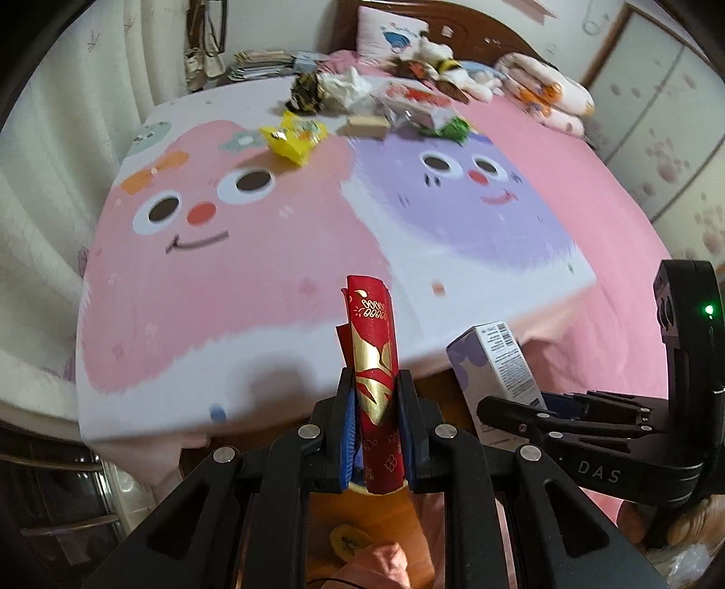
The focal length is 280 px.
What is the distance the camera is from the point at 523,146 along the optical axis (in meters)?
0.824

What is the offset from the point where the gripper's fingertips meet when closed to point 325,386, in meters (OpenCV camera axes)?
(-0.033, 0.015, 0.046)

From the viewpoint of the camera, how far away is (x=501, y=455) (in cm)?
6.8

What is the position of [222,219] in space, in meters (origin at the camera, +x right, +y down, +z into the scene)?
(-0.141, -0.084, 0.218)

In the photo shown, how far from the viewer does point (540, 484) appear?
50 millimetres

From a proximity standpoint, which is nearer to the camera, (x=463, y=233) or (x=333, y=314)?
(x=333, y=314)

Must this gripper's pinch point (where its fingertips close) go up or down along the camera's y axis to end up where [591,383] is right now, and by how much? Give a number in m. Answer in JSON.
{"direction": "down", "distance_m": 0.106}

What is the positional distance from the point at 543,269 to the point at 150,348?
386 millimetres

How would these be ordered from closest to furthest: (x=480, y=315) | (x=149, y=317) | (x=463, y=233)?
(x=149, y=317)
(x=480, y=315)
(x=463, y=233)

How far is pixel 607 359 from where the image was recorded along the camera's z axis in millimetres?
440

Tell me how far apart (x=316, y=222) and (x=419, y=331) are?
13.0 cm

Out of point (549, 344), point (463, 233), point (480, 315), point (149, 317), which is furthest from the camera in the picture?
point (549, 344)

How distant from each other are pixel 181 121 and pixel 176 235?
290 millimetres

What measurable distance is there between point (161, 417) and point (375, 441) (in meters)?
0.154

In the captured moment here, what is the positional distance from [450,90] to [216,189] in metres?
1.151

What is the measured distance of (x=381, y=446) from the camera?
0.099m

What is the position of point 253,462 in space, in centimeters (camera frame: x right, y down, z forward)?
(-3.5, 4.3, 6.5)

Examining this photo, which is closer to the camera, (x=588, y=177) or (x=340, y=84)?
(x=340, y=84)

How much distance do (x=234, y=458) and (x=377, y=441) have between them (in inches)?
2.18

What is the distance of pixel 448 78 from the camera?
885 millimetres

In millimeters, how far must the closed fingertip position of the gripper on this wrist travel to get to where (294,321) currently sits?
88

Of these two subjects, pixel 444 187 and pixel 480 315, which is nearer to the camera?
pixel 480 315

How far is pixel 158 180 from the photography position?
22.6 centimetres

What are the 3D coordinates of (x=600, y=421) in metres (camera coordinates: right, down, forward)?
(0.141, 0.070, 0.123)

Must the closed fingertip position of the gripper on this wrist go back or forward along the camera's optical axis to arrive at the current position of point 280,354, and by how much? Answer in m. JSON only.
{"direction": "forward", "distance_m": 0.049}

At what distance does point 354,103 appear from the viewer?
1.141 ft

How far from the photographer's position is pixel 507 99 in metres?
1.265
